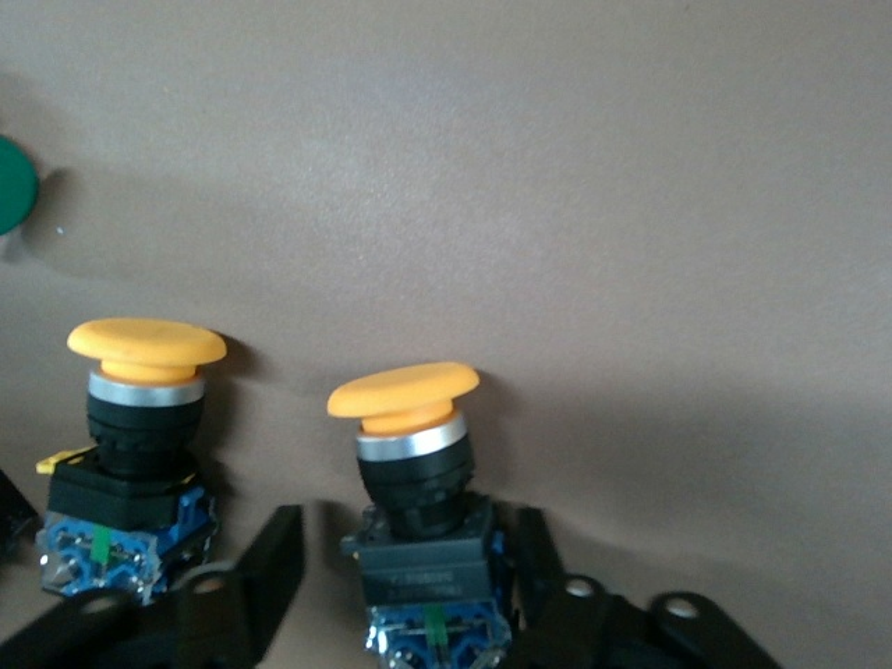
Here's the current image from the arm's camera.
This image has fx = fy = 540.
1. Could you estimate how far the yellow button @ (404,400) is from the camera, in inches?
5.1
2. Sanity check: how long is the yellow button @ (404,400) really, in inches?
1.4
